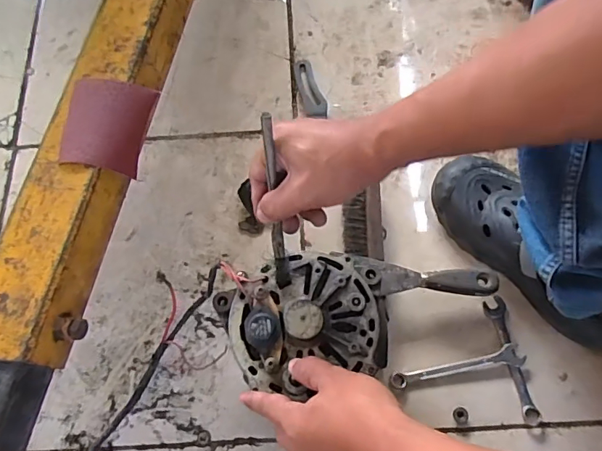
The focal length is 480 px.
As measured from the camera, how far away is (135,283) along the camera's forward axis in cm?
61.7

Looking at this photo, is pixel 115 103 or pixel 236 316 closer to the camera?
pixel 236 316

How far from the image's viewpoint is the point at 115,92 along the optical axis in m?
0.51

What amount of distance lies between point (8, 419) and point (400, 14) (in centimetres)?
73.1

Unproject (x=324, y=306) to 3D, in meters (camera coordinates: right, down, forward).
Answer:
(0.022, 0.074, 0.444)

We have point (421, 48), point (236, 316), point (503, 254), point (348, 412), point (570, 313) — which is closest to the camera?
point (348, 412)

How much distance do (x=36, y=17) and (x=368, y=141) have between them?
0.69 metres

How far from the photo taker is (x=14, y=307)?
0.43 meters

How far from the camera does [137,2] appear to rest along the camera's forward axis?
0.55 meters

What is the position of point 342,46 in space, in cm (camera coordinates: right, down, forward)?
(6.4, -27.5, 74.3)

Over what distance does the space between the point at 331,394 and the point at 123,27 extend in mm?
457

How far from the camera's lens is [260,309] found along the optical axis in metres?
0.43

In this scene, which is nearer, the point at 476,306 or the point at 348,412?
the point at 348,412

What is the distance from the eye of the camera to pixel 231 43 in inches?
29.67

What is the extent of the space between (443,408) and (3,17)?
86.7 cm

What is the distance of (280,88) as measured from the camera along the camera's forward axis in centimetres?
71.6

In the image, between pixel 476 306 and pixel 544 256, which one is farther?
pixel 476 306

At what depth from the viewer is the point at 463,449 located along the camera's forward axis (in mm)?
278

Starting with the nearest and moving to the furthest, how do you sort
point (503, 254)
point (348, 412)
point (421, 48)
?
point (348, 412), point (503, 254), point (421, 48)

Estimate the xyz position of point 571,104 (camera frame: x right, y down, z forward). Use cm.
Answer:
(14.6, -6.5, 26.0)

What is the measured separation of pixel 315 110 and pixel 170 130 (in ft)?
0.69

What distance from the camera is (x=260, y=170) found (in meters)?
0.39

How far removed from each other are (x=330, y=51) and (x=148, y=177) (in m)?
0.33
